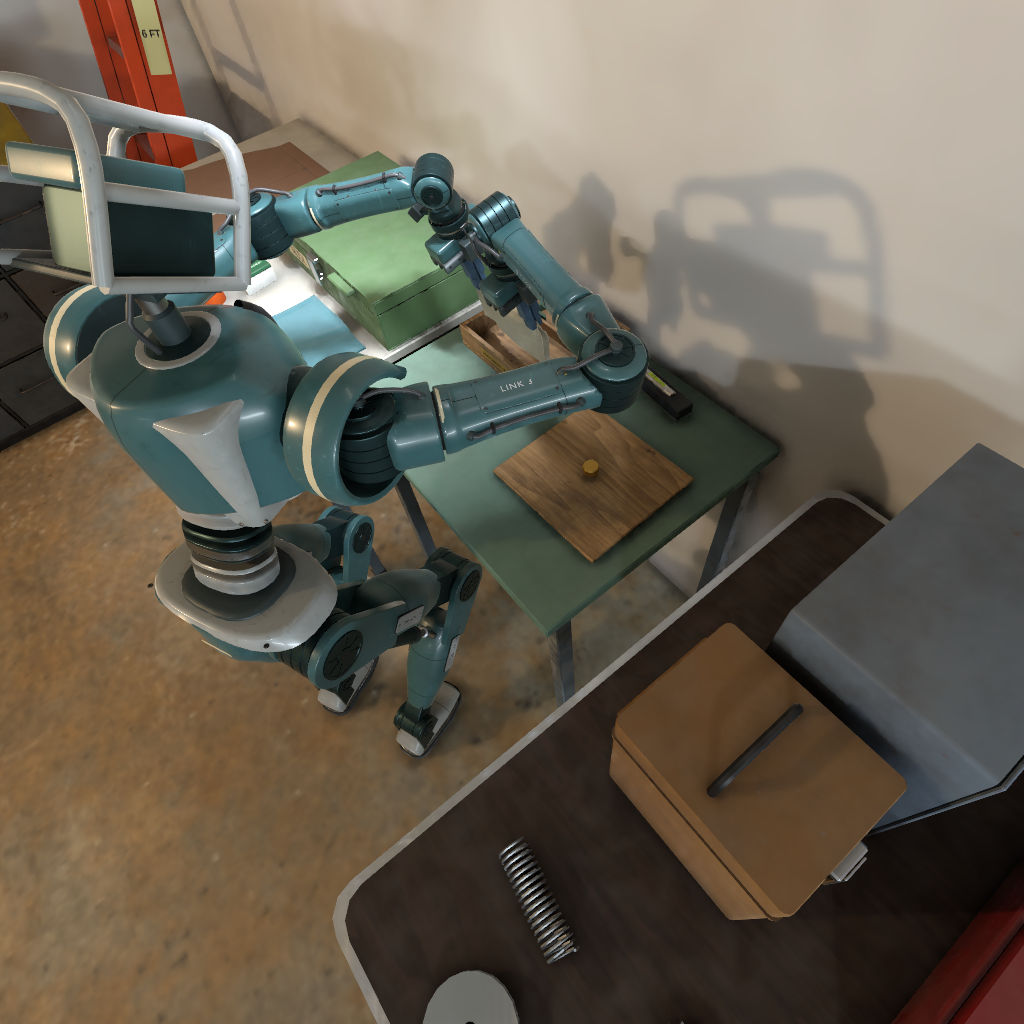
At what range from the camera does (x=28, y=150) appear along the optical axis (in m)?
0.549

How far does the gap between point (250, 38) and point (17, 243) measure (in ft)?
3.215

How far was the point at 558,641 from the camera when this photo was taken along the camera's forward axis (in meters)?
1.013

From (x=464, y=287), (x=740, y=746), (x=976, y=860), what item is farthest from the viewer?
(x=464, y=287)

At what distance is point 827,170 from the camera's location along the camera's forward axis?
727 mm

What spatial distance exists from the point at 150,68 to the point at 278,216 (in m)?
1.404

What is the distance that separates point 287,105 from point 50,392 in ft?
4.358

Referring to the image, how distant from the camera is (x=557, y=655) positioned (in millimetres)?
1071

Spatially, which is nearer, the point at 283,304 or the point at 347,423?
the point at 347,423

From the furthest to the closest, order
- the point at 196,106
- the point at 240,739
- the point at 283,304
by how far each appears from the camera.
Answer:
the point at 196,106, the point at 240,739, the point at 283,304

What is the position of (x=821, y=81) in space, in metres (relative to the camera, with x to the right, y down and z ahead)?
(0.341, -0.474, 0.678)

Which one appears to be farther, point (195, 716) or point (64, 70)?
point (64, 70)

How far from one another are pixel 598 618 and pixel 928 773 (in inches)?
45.49

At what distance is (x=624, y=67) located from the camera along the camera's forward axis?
0.877m

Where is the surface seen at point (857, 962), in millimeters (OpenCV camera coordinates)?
(361, 471, 644)

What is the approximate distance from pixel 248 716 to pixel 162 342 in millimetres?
1213

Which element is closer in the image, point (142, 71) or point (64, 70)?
point (142, 71)

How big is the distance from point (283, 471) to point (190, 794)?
3.891ft

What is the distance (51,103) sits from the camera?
0.489 metres

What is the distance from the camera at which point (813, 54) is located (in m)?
0.669

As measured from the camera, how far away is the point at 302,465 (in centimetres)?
68.5

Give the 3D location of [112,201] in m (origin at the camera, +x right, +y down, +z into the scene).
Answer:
(-0.343, -0.267, 0.529)

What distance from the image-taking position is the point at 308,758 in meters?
1.550
